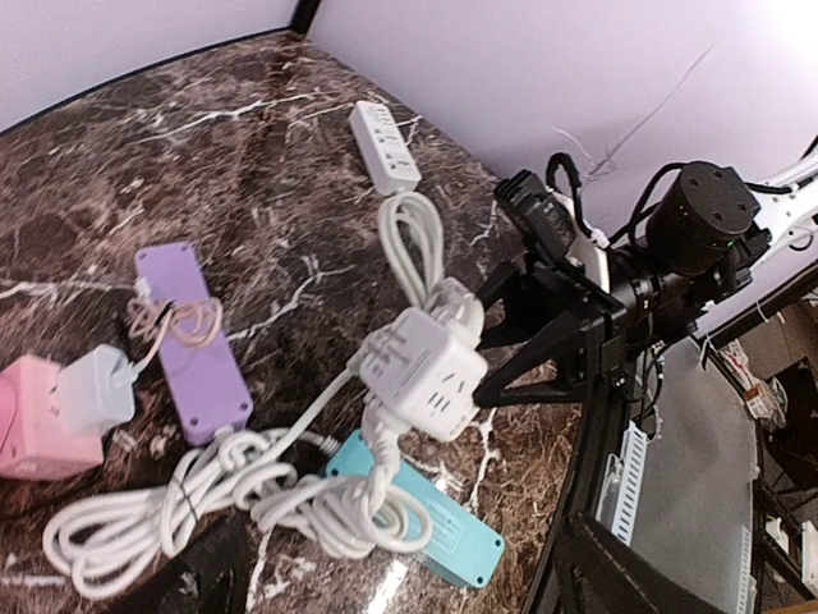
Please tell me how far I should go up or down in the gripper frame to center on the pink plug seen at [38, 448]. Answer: Move the gripper 0.051 meters down.
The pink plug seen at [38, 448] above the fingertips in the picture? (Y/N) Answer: Y.
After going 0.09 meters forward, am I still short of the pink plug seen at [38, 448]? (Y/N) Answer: N
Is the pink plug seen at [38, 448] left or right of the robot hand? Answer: Pretty sure it's left.
